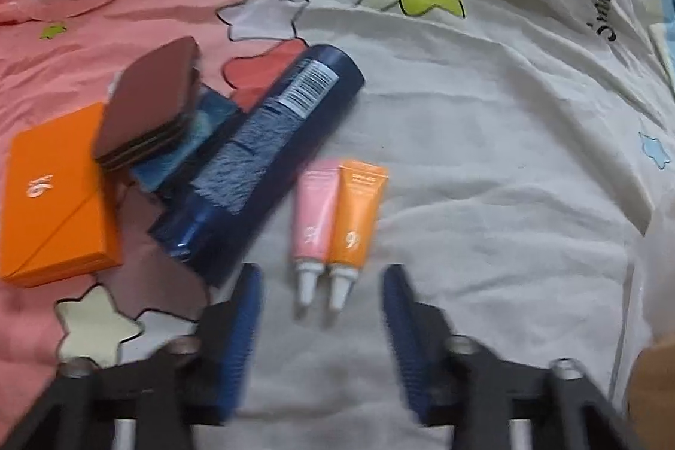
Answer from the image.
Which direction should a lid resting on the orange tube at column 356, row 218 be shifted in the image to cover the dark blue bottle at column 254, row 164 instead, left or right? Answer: Left
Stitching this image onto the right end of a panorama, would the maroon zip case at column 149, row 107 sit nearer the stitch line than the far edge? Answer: Yes
